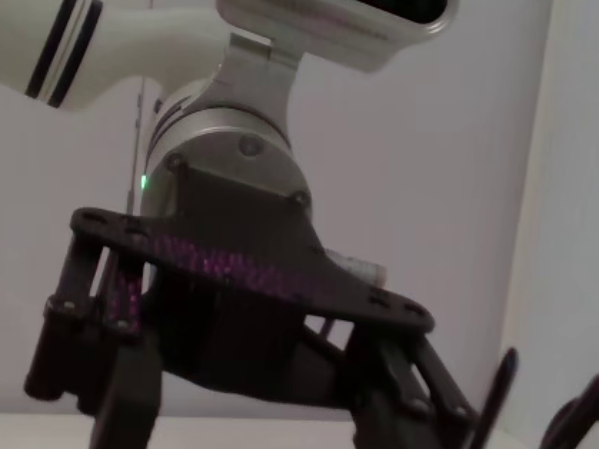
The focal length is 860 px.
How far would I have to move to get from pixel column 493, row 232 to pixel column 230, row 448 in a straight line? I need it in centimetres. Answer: 31.1 centimetres.
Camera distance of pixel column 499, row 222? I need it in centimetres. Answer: 81.1 centimetres.
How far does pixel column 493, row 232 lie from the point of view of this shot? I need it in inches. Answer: 31.9 inches.
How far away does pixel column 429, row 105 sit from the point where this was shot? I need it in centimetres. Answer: 77.5 centimetres.
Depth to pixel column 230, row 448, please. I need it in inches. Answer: 28.2 inches.
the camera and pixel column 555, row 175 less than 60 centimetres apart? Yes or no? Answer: No.
